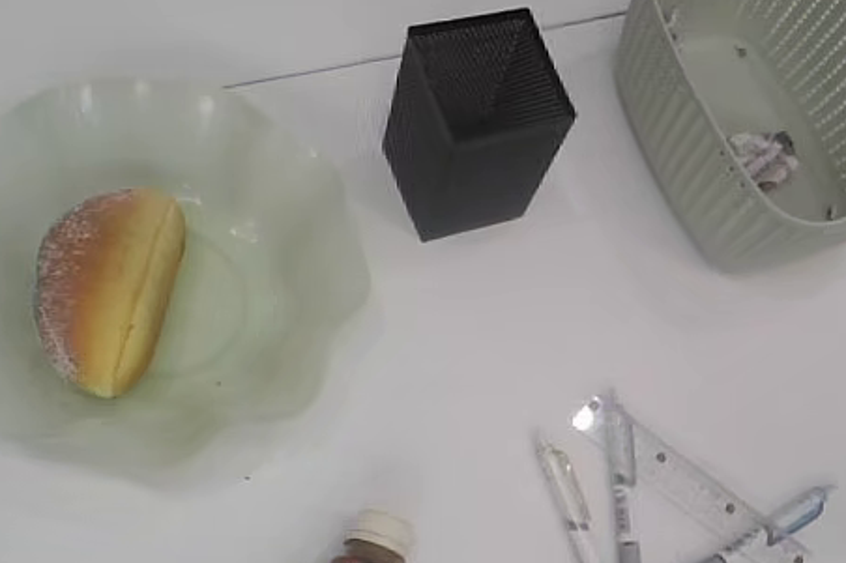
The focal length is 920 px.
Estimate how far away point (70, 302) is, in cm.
44.5
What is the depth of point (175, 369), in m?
0.500
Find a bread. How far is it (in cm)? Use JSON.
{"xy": [109, 259], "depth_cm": 45.4}
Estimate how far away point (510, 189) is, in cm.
53.9
